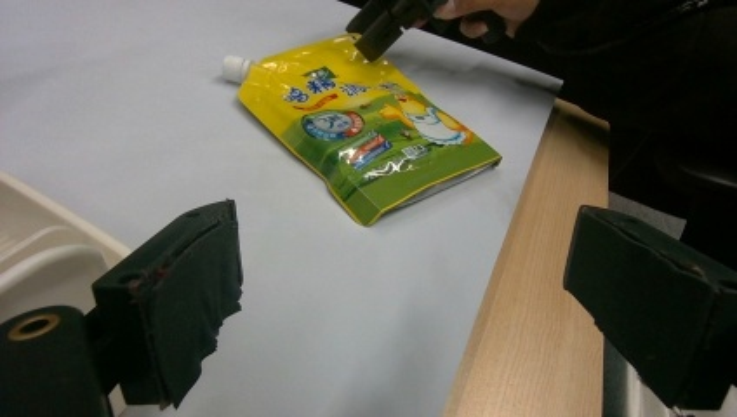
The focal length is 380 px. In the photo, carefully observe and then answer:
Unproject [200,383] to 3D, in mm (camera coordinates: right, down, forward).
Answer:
(-62, 66, 140)

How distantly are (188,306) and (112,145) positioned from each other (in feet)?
0.676

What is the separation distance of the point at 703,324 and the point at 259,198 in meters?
0.197

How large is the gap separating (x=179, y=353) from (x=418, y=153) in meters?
0.203

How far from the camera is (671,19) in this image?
300mm

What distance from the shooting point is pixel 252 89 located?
0.913 feet

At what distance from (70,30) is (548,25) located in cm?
42.7

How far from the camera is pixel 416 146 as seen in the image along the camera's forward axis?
0.830 ft

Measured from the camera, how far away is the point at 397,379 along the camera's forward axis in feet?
0.516

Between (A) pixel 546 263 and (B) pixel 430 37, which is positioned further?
(B) pixel 430 37

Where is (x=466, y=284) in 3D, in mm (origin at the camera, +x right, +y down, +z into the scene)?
(54, 41, 203)

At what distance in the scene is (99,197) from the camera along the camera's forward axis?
0.196 m

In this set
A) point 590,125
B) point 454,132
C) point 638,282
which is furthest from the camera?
point 590,125

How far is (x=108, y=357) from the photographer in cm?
6.0

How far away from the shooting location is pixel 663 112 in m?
0.342

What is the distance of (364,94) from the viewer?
0.293 metres

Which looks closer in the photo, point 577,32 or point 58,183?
point 58,183

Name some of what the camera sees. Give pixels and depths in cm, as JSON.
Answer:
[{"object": "pouch", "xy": [364, 131], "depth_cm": 25.4}]
